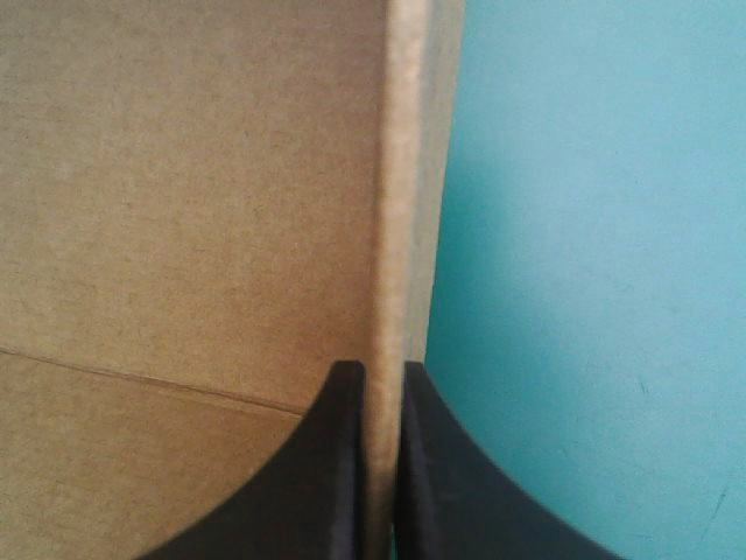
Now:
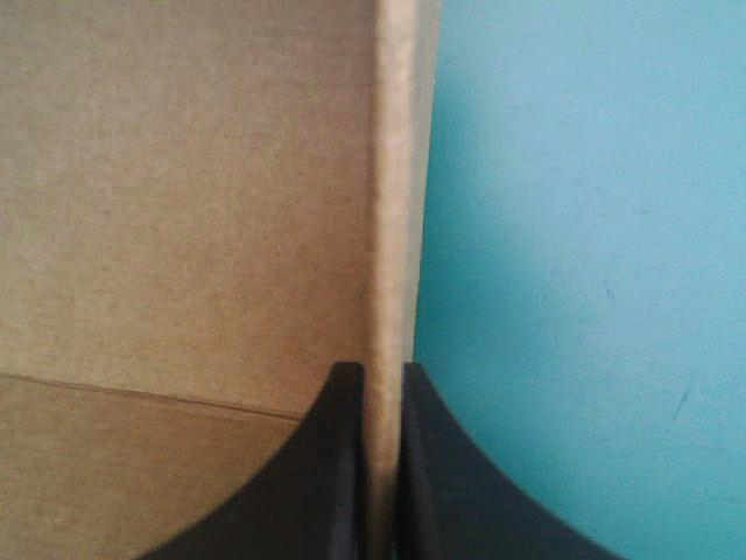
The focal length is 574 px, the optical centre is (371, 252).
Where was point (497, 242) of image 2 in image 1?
[535, 334]
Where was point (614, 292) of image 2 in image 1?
[650, 387]
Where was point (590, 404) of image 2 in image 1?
[629, 499]
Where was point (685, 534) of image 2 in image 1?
out of view
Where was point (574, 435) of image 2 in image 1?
[613, 530]
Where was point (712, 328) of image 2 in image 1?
out of view
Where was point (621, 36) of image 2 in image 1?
[647, 151]
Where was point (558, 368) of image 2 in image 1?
[597, 460]
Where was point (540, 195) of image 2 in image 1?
[575, 292]
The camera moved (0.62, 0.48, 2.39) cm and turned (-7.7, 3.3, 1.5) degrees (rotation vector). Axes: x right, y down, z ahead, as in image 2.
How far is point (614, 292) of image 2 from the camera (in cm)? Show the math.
Same point in image 1: (650, 387)
Lens distortion: small
Corrected for the turn = (650, 387) rotated by (7.7, -3.3, -1.5) degrees = (607, 299)
Shift in x = 607 - 614 = -7 px, too small to triangulate
Depth ≈ 25.1 cm
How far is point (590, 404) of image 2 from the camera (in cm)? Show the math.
Same point in image 1: (629, 499)
Lens distortion: small
Corrected for the turn = (629, 499) rotated by (7.7, -3.3, -1.5) degrees = (585, 402)
Shift in x = 585 - 590 = -5 px, too small to triangulate
Depth ≈ 25.4 cm
